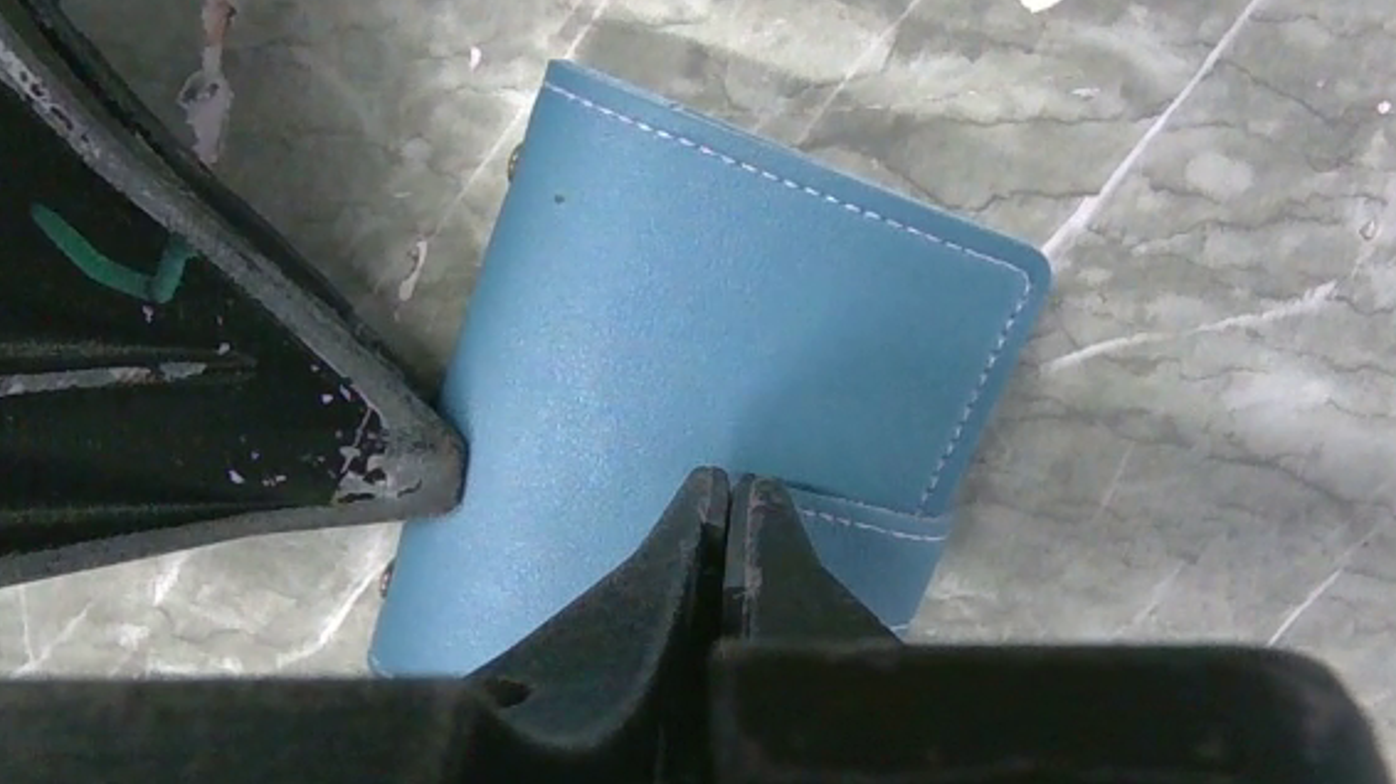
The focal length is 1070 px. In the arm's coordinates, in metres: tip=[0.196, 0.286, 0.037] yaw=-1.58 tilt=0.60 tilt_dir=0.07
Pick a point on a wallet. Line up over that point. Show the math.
Wallet: pixel (751, 319)
Going straight down, the gripper lands at: (747, 473)
Error right in the image: about 0.001 m
Error up in the image: about 0.023 m
Image right, in the arm's axes = (cos(yaw), sin(yaw)) = (cos(-1.58), sin(-1.58)) = (-0.009, -1.000)
Image up, in the arm's axes = (-sin(yaw), cos(yaw)) = (1.000, -0.009)
Move = error right * image right + error up * image up = 0.001 * (-0.009, -1.000) + 0.023 * (1.000, -0.009) = (0.023, -0.001) m
Target = tip + move = (0.196, 0.286) + (0.023, -0.001) = (0.219, 0.285) m
Distance to move = sqrt(0.023^2 + (-0.001)^2) = 0.023 m
Lined up before moving (within 0.02 m)? 0.023 >= 0.02, so no
